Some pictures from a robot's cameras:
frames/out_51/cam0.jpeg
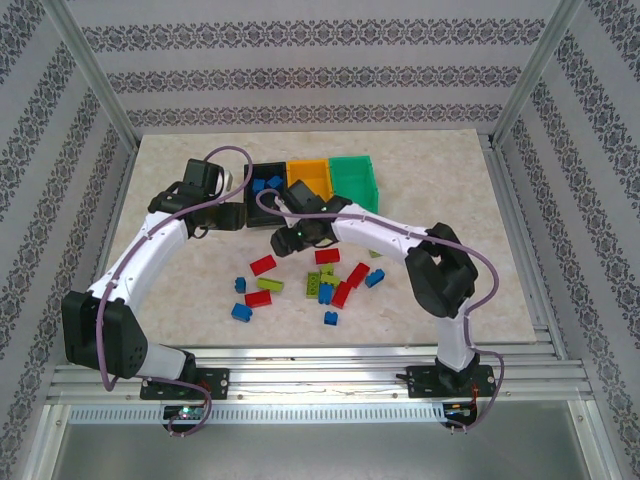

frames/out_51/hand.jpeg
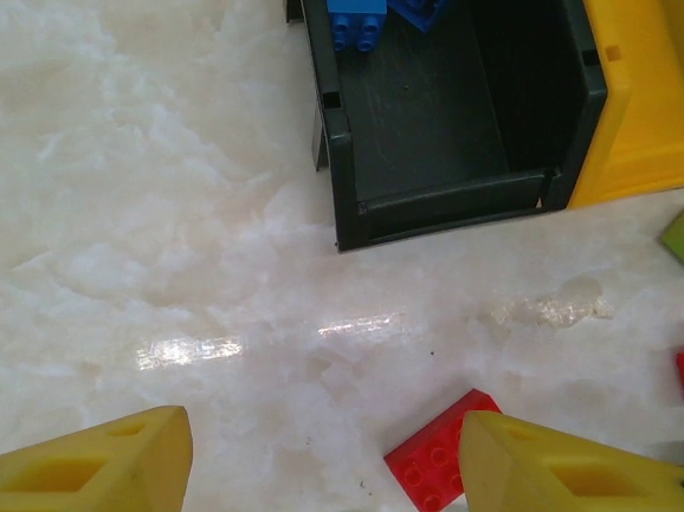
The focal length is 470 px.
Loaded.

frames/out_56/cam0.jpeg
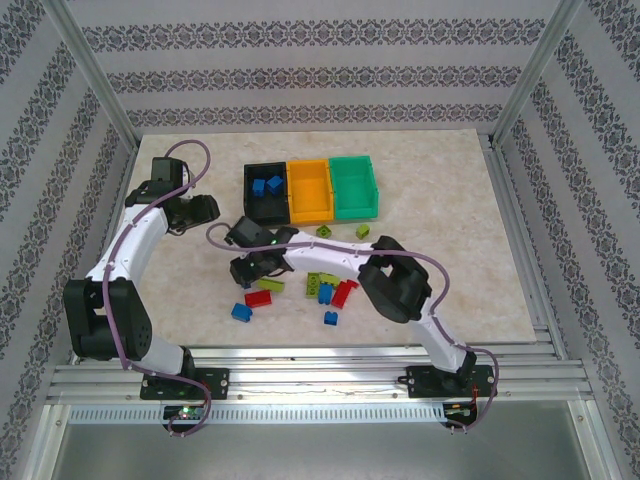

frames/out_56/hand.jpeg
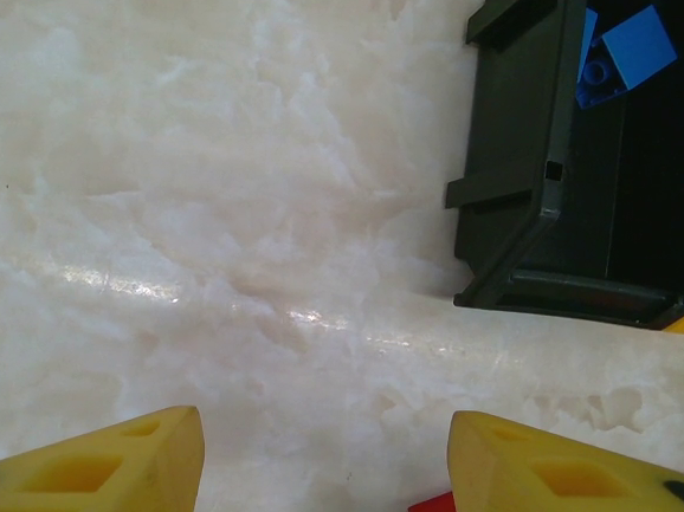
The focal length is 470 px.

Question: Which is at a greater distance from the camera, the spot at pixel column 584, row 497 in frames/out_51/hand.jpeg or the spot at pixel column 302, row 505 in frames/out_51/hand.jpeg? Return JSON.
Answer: {"value": "spot at pixel column 302, row 505 in frames/out_51/hand.jpeg"}

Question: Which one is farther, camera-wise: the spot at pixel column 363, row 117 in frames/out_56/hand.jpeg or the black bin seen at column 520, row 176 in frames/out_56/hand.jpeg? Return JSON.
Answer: {"value": "spot at pixel column 363, row 117 in frames/out_56/hand.jpeg"}

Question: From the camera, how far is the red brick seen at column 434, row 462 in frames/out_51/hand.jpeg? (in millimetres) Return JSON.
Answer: {"value_mm": 230}

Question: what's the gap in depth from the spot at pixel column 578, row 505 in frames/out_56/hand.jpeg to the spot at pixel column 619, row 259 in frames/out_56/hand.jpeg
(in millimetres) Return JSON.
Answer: {"value_mm": 211}

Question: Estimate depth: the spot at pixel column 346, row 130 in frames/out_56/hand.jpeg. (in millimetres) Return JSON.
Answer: {"value_mm": 237}

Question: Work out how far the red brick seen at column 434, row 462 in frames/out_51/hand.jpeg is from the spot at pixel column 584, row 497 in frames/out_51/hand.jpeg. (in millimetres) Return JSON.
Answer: {"value_mm": 184}

